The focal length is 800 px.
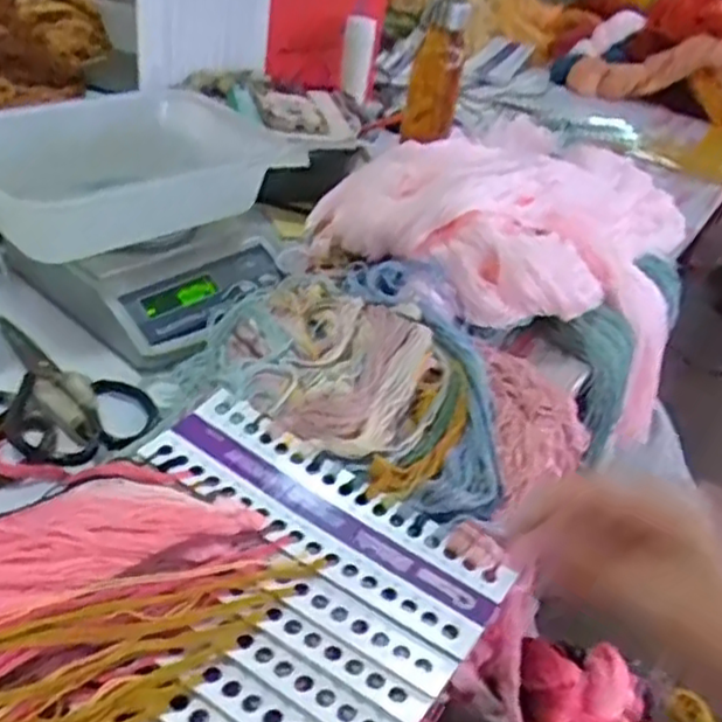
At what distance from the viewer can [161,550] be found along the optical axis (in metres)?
0.444

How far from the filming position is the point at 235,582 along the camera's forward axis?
1.481 feet

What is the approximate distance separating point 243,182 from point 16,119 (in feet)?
0.699

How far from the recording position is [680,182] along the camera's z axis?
115.4cm

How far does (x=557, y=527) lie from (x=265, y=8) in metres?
0.931

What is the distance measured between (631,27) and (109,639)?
4.522 feet

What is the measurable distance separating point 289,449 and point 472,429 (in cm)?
13.9

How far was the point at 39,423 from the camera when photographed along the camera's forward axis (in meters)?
0.615

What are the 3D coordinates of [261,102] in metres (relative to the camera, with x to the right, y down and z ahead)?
(-0.119, -0.308, 0.944)

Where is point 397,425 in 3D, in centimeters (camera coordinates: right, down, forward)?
(2.7, 4.7, 57.9)

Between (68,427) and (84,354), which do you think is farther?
(84,354)

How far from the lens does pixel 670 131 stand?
48.93 inches

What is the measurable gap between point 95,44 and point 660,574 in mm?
1113

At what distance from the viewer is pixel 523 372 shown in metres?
0.682

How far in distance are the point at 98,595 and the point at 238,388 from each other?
0.652ft

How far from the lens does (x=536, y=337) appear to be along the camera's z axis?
2.558 ft

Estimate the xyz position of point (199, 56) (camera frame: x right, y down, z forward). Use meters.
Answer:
(-0.206, -0.388, 1.010)

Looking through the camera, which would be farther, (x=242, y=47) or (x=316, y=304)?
(x=242, y=47)

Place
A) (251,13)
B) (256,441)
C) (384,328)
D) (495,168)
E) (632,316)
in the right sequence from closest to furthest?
1. (256,441)
2. (384,328)
3. (495,168)
4. (632,316)
5. (251,13)

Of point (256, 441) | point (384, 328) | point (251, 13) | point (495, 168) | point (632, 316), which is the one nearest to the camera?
point (256, 441)

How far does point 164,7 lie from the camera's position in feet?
3.052

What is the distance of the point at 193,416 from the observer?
1.820 feet

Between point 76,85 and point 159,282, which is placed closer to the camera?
point 159,282
